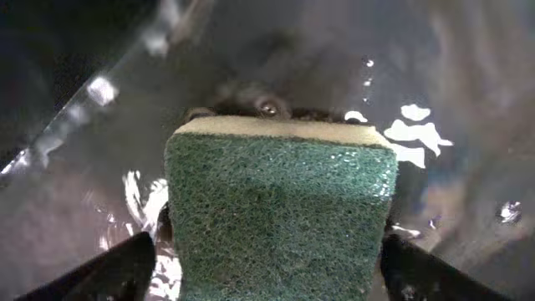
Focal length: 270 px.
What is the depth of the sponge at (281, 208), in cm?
7.6
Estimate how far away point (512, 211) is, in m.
0.098
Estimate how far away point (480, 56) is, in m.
0.085
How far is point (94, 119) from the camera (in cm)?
9.7
